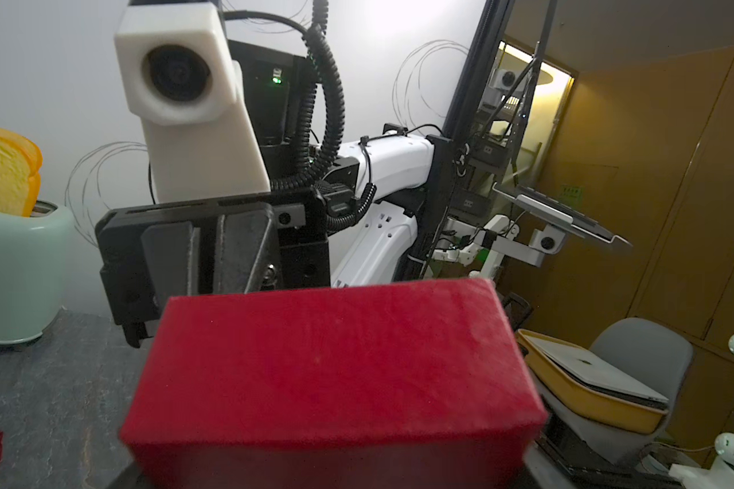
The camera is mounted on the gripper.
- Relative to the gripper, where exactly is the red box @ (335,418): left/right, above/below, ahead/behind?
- right: 0 mm, up: 30 mm, back: 18 mm
